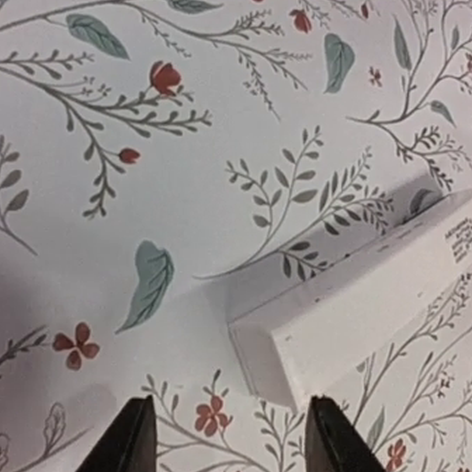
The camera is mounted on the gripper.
**Question:** the small label less than 300 millimetres from the end effector fingertips
Return a boolean.
**Answer:** true

